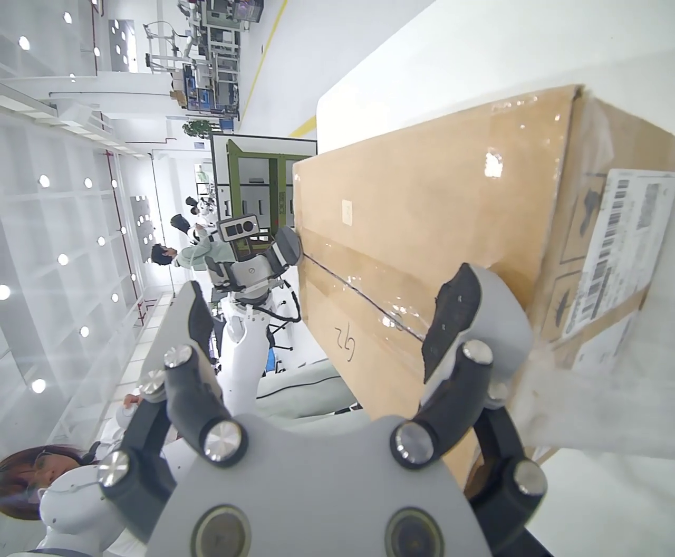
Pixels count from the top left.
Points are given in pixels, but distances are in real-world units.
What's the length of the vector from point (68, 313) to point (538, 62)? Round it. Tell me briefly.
Best guess: 649 centimeters.
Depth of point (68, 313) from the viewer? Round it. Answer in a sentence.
Its depth is about 435 centimeters.
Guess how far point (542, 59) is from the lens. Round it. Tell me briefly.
Maybe 19 centimeters.
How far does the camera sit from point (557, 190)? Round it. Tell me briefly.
Estimated at 8 centimeters.
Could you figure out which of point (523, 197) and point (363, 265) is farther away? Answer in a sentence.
The farther one is point (363, 265).
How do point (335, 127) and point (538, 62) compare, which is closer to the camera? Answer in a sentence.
Point (538, 62) is closer.
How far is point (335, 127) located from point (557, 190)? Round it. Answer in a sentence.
It comes to 56 centimeters.
